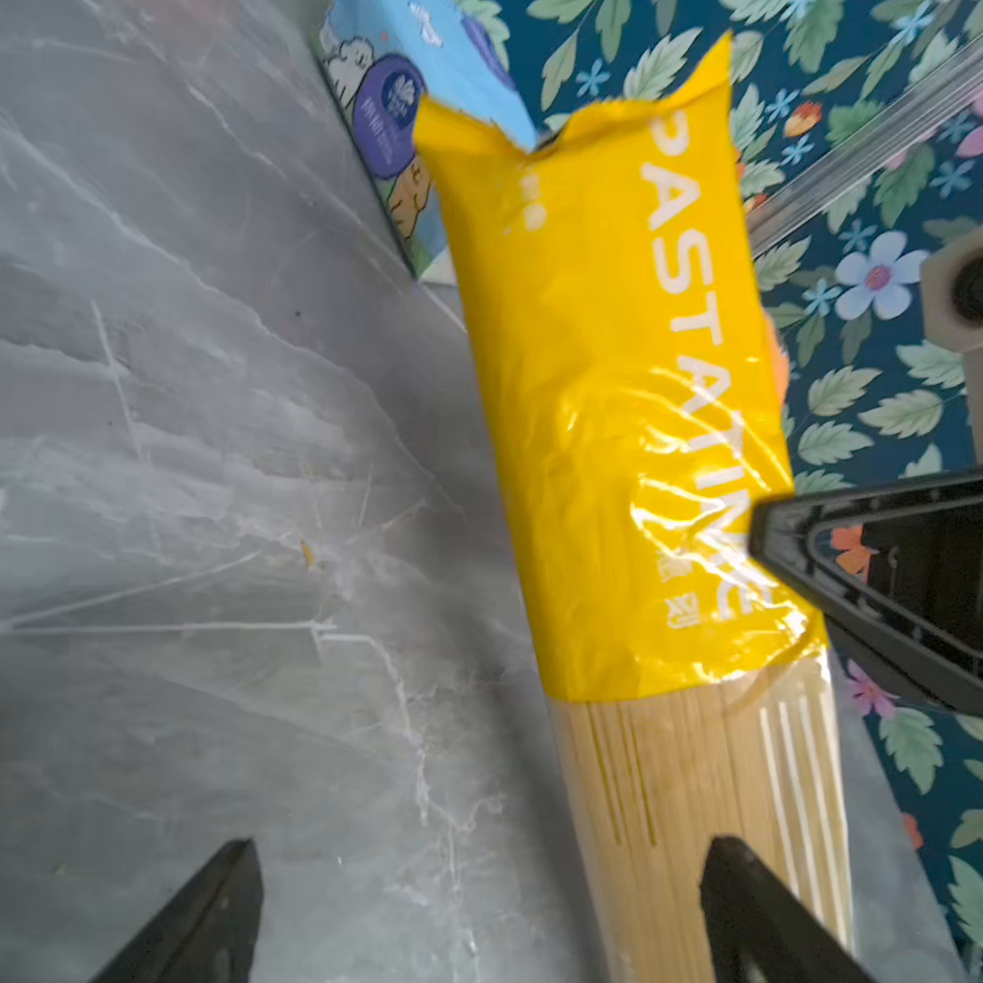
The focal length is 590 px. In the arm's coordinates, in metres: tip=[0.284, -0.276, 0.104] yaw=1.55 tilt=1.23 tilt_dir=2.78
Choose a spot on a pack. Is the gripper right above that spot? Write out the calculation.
Pack: pixel (612, 364)
Where the gripper would land: (227, 925)
Error right in the picture ≈ 0.024 m
Error up in the picture ≈ 0.114 m
Picture right, in the arm's axes = (cos(yaw), sin(yaw)) = (cos(1.55), sin(1.55)) = (0.021, 1.000)
Picture up, in the arm's axes = (-sin(yaw), cos(yaw)) = (-1.000, 0.021)
Move = error right * picture right + error up * picture up = 0.024 * (0.021, 1.000) + 0.114 * (-1.000, 0.021) = (-0.113, 0.026) m
Goal = tip + move = (0.284, -0.276) + (-0.113, 0.026) = (0.171, -0.250) m
Length of the move = sqrt((-0.113)^2 + 0.026^2) = 0.116 m
Lined up (within 0.02 m)? 0.116 >= 0.02, so no
